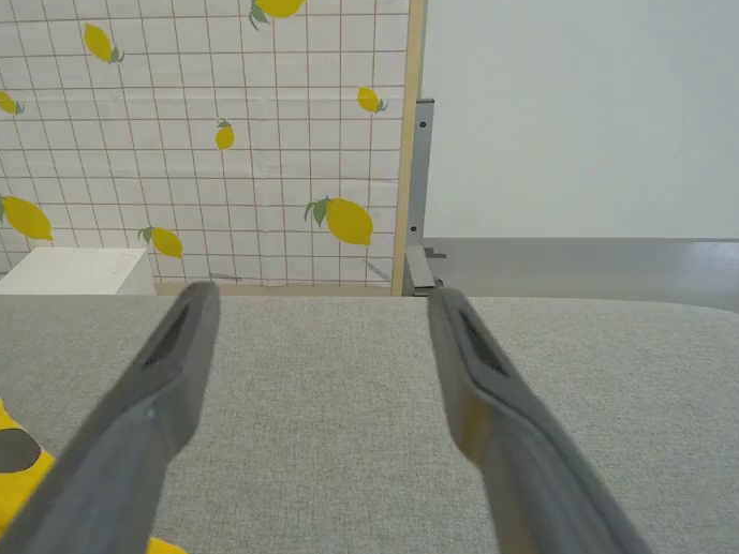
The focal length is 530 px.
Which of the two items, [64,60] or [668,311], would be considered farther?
[64,60]

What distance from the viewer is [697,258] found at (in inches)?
47.00

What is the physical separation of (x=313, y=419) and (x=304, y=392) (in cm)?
2.4

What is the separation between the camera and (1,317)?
0.391m

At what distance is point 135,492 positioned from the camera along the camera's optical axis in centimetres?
6.6

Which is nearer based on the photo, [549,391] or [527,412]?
[527,412]

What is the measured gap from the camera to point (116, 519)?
0.202ft

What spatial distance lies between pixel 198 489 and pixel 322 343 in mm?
139

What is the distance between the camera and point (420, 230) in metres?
1.055

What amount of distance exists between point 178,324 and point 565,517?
0.209ft

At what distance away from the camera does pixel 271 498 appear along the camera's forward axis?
0.872 ft

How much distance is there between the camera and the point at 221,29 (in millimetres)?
730

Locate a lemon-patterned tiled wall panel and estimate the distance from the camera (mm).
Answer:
[101,136], 805 mm

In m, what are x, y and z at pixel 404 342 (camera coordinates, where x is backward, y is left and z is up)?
(-0.386, -0.024, -0.047)

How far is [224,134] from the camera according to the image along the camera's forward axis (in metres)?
0.812

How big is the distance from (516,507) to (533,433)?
10 millimetres

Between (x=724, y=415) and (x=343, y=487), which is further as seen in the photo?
(x=724, y=415)

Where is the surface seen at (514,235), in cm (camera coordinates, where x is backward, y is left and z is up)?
(-109.2, -28.5, 8.4)

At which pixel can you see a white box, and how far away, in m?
(69, 271), 0.849 m
